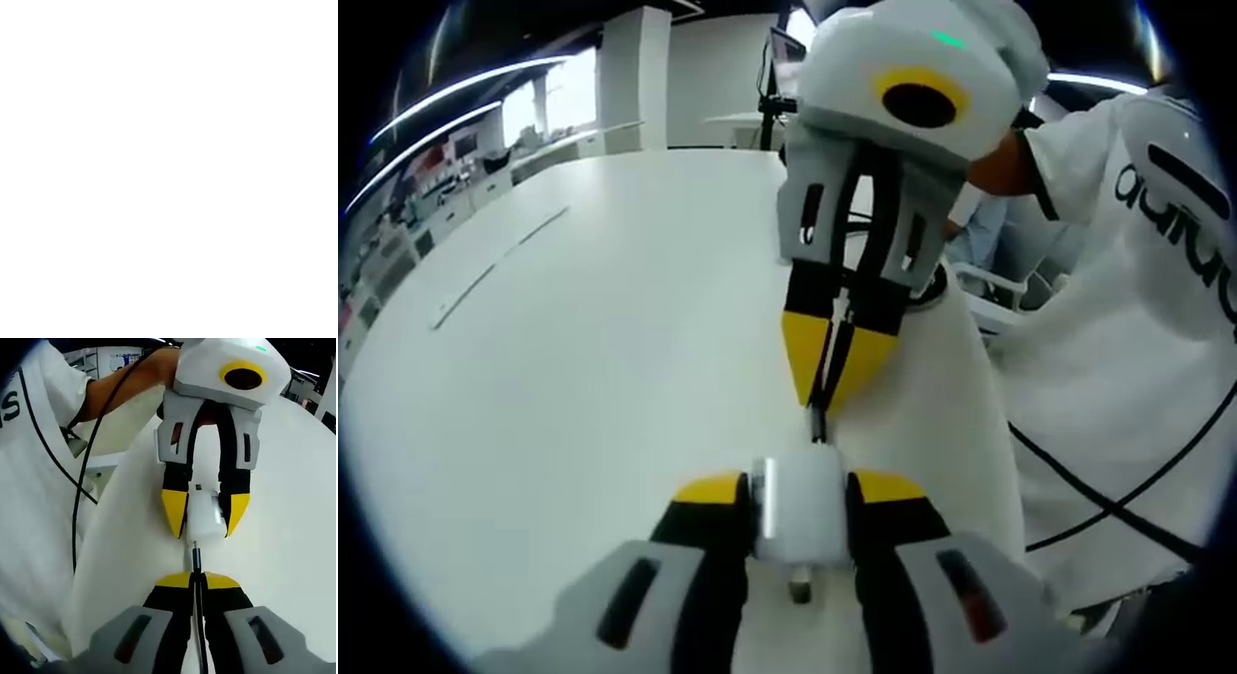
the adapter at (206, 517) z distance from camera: 0.12 m
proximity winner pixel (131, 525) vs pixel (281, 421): pixel (131, 525)
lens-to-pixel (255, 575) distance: 0.12 m
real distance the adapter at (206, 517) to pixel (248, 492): 0.04 m
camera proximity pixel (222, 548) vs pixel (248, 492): pixel (248, 492)
